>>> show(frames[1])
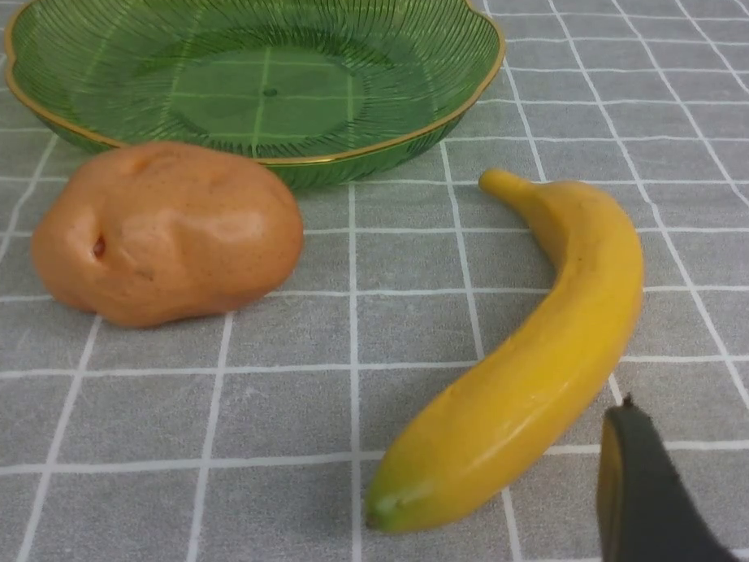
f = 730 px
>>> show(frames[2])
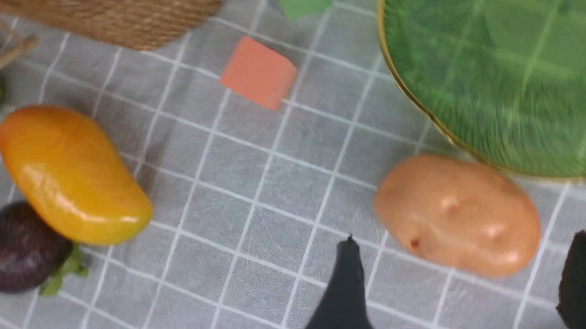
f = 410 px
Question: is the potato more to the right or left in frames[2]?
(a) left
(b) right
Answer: (b) right

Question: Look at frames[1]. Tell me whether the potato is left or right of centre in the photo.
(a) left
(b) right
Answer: (a) left

